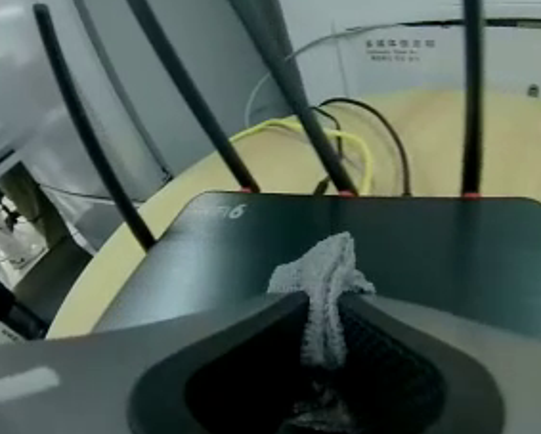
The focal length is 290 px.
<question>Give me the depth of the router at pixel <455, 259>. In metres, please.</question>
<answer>0.115 m</answer>
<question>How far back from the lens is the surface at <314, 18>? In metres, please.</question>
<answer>0.363 m</answer>
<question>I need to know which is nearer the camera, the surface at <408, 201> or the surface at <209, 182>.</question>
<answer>the surface at <408, 201></answer>
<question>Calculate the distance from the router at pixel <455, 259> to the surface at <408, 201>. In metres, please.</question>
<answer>0.044 m</answer>
